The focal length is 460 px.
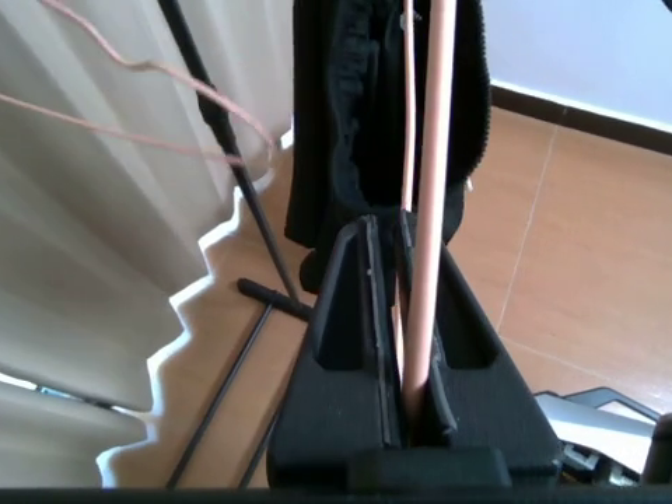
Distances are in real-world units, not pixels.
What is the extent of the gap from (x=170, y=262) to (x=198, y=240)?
0.307 ft

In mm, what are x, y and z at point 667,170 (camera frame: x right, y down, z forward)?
(1065, -264, 1408)

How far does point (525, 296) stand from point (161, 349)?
988mm

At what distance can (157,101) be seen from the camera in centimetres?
79.2

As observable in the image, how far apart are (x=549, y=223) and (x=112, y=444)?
1339 mm

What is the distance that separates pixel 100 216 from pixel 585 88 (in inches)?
57.22

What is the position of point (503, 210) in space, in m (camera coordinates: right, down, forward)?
(0.534, -0.133, 1.429)

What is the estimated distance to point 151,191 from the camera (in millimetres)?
873

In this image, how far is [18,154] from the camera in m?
0.625

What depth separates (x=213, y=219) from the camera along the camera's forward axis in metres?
1.104

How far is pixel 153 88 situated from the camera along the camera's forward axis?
0.771m

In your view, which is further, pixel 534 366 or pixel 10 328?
pixel 534 366

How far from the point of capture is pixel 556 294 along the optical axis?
1.264 metres

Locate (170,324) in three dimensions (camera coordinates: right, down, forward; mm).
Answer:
(-400, 174, 1113)

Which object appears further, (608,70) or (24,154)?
(608,70)

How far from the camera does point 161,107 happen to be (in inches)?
31.68

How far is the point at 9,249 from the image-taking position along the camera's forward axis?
0.675 m

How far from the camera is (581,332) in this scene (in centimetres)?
119.9

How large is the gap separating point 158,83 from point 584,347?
1.173 metres

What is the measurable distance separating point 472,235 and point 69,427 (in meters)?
1.146

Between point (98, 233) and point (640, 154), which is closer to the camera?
point (98, 233)
